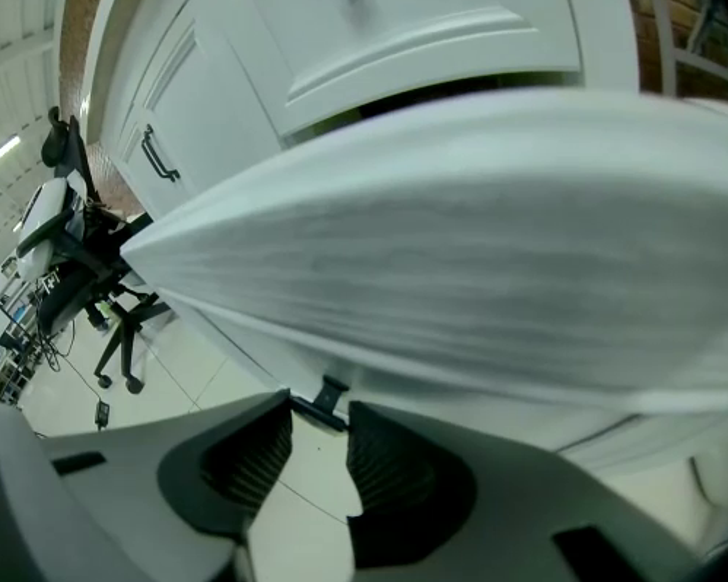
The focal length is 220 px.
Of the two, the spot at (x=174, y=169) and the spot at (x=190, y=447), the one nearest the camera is the spot at (x=190, y=447).
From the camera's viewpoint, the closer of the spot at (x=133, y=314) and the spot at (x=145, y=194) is the spot at (x=145, y=194).
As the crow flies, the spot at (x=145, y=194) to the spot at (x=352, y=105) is 62.7 centimetres.
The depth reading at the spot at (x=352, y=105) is 16.1 centimetres.
